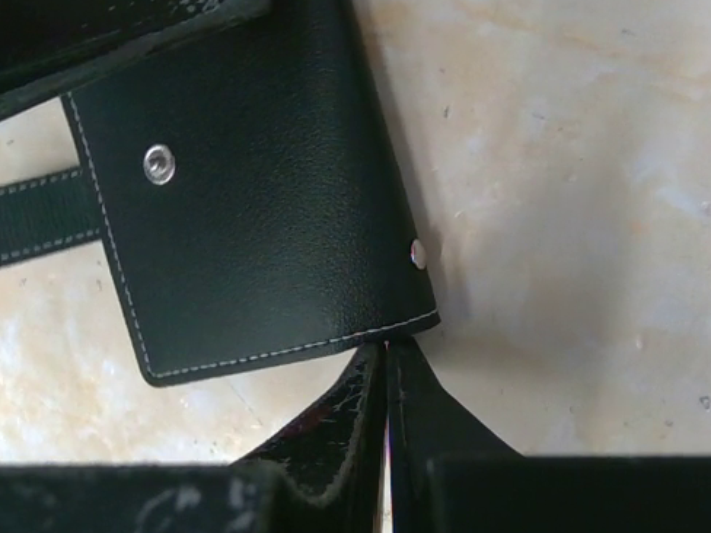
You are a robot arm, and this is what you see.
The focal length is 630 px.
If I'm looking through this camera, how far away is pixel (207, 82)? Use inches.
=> Approximately 6 inches
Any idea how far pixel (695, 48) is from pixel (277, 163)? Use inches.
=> Approximately 4 inches
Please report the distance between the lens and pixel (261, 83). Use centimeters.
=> Approximately 14 centimeters
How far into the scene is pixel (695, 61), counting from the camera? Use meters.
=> Approximately 0.11 meters
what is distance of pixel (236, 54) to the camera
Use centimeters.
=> Approximately 14 centimeters
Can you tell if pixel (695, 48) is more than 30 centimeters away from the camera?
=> No
